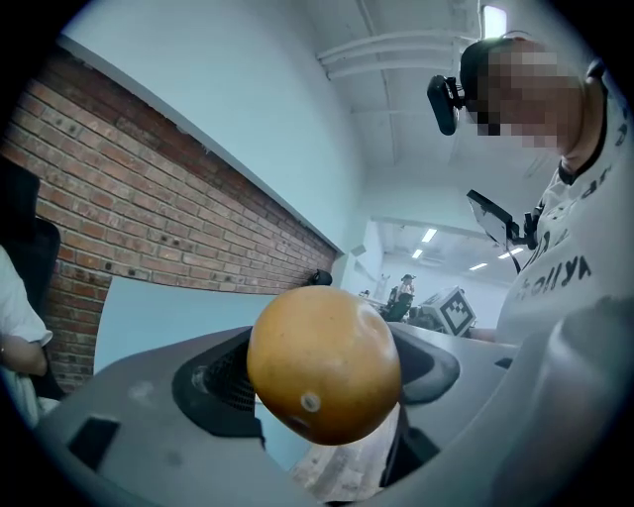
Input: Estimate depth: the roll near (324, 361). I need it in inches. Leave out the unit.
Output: 2.2
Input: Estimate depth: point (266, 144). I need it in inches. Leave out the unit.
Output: 28.2
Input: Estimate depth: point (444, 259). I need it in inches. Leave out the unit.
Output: 184.8
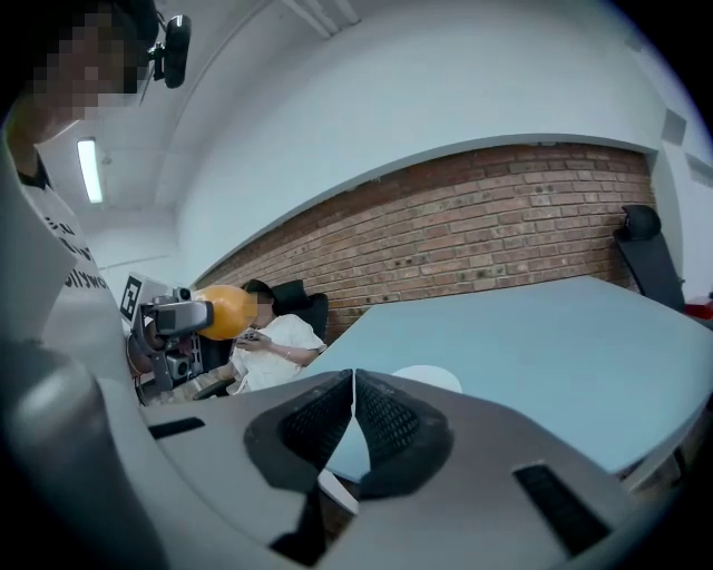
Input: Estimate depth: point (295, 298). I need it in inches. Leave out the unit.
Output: 36.7
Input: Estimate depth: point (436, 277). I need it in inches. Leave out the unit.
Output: 31.9
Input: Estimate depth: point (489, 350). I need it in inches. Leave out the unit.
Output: 13.2
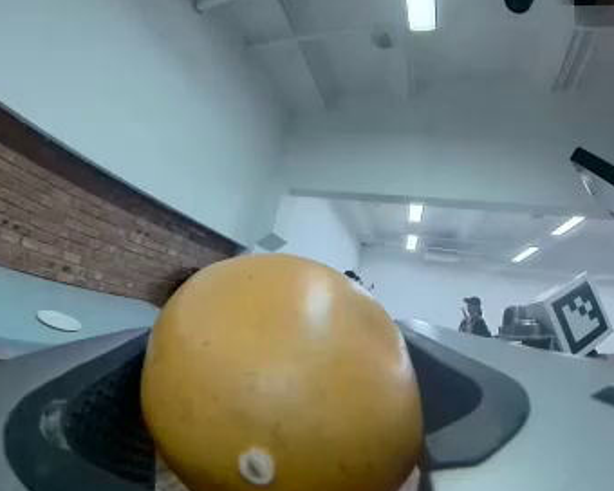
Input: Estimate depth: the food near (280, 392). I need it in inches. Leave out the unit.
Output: 2.2
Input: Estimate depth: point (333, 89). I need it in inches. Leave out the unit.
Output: 106.3
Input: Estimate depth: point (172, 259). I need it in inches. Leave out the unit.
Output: 76.0
